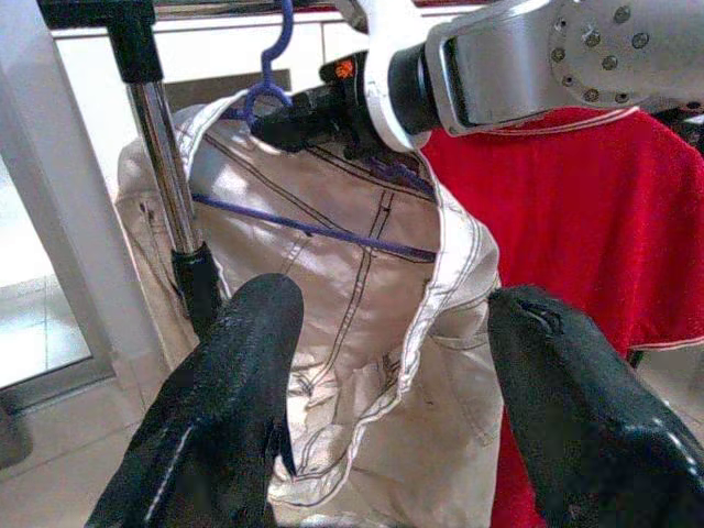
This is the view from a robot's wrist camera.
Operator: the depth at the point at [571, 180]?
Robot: 441 millimeters
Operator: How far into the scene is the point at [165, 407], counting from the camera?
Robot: 62 millimeters
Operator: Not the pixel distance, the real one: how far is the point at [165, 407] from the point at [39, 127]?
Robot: 997 millimeters
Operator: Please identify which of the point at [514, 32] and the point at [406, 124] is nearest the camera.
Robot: The point at [514, 32]
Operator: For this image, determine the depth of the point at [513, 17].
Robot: 196 millimeters
